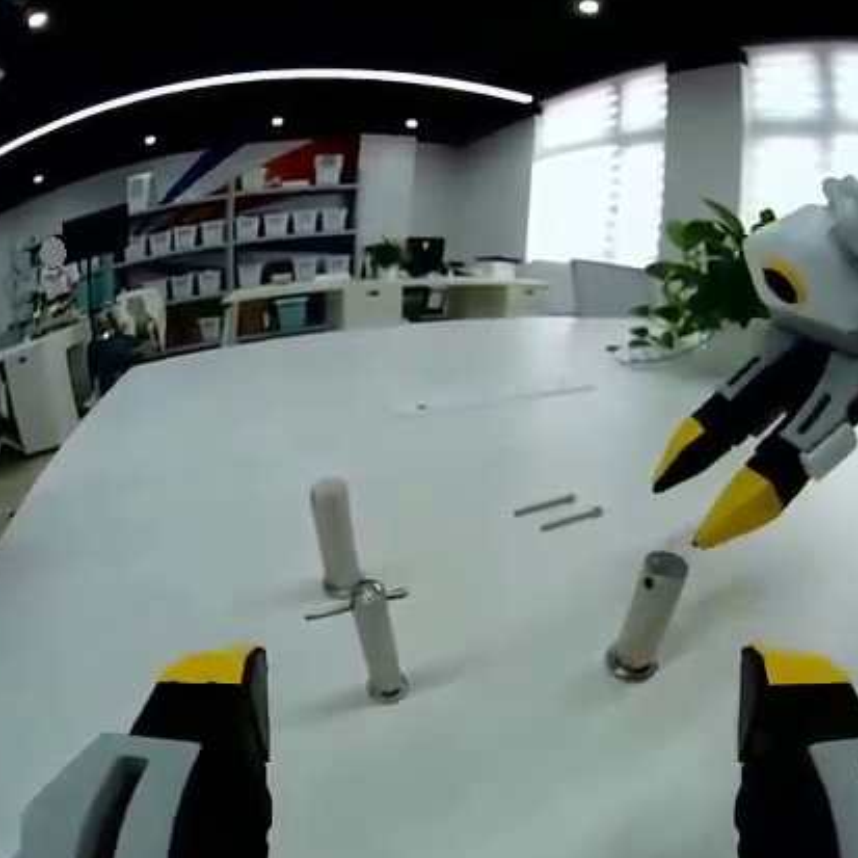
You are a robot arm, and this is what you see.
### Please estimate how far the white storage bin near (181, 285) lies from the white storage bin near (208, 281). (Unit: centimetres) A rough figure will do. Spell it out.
thirty-two centimetres

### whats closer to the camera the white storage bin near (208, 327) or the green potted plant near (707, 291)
the green potted plant

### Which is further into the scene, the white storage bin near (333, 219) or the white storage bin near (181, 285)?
the white storage bin near (333, 219)

